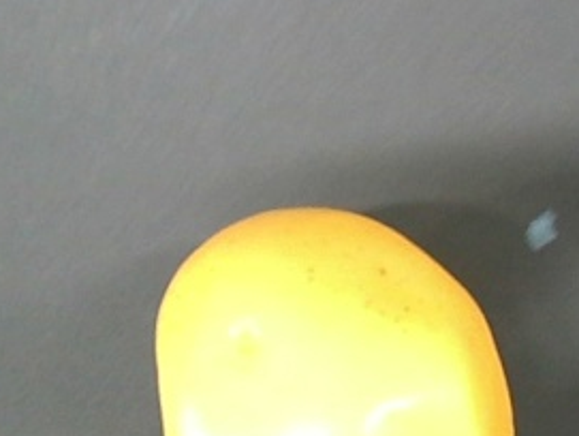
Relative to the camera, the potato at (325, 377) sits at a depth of 12.6 cm.
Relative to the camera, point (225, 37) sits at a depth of 18.1 cm.
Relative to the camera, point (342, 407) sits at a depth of 12.5 cm.
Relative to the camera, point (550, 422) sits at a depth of 18.4 cm.
